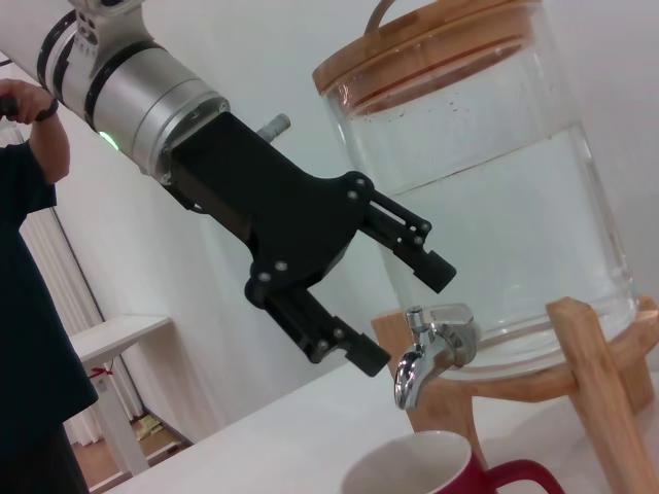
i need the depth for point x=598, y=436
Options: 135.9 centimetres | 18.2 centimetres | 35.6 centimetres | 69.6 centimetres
35.6 centimetres
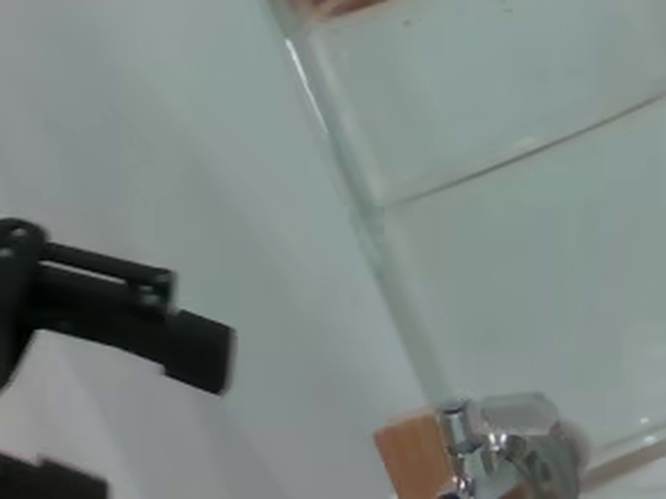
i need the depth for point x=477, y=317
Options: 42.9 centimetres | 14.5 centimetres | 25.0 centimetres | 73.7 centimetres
42.9 centimetres
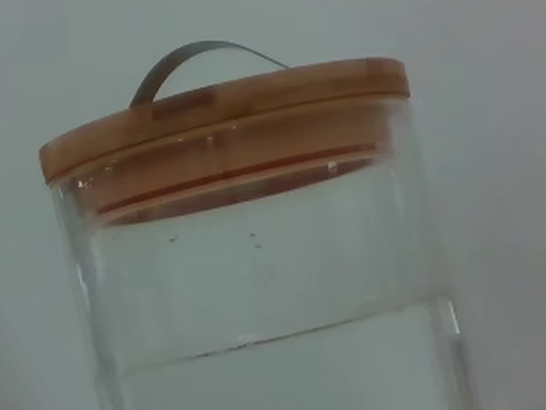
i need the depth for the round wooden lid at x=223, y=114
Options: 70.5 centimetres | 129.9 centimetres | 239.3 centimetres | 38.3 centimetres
38.3 centimetres
